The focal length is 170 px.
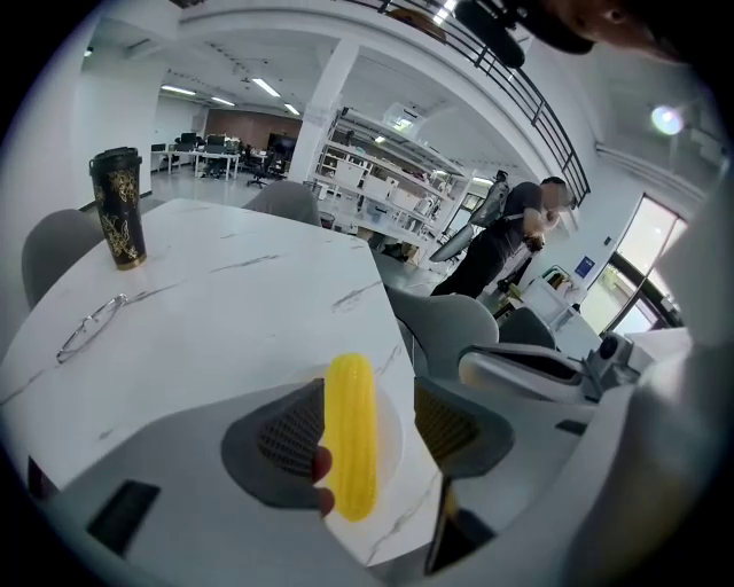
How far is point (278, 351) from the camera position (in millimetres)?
195

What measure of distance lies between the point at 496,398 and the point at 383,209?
2.484 meters

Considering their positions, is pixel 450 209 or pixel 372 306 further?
pixel 450 209

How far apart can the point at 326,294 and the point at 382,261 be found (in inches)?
88.65

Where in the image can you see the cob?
(351, 448)

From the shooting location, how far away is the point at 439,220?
2.384m

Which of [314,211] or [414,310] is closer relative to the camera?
[414,310]

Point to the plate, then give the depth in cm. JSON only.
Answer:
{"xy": [397, 441], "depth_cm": 16.4}

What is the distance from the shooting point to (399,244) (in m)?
2.704

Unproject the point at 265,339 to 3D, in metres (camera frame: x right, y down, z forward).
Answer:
(-0.129, 0.060, 0.199)

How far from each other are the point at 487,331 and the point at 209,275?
675 millimetres

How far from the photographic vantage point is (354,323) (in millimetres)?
284

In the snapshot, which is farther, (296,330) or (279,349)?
(296,330)

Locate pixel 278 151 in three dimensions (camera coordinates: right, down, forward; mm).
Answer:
(-2581, -4137, 3887)

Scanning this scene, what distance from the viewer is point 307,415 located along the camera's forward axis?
7.2 centimetres

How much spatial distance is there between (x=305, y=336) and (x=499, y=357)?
0.219 meters

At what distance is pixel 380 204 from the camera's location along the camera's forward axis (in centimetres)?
218.8

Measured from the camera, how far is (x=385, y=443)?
159 millimetres

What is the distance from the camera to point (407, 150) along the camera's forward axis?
2.001 m
